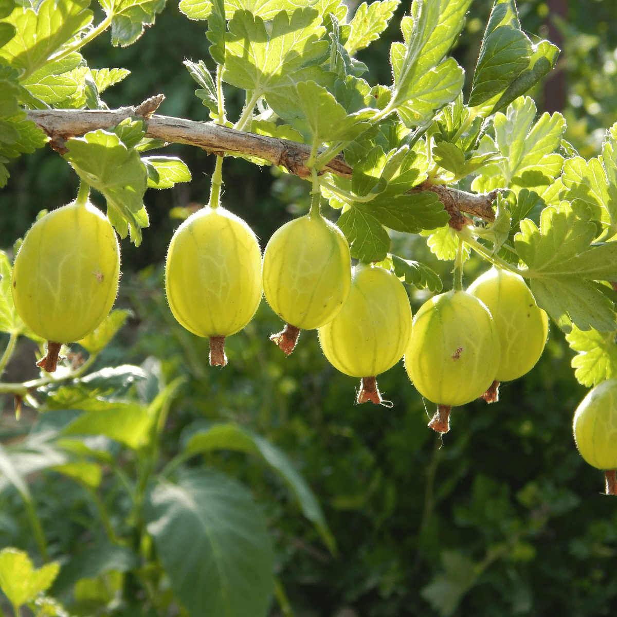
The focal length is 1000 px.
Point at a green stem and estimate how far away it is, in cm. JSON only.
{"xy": [80, 41], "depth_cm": 17.1}
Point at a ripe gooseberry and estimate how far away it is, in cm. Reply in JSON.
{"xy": [66, 275], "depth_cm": 16.5}
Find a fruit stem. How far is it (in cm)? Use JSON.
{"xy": [458, 268], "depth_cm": 19.4}
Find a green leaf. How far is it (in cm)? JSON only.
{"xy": [271, 459], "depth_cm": 39.4}
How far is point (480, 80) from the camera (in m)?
0.181
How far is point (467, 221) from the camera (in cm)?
19.2
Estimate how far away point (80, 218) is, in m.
0.168
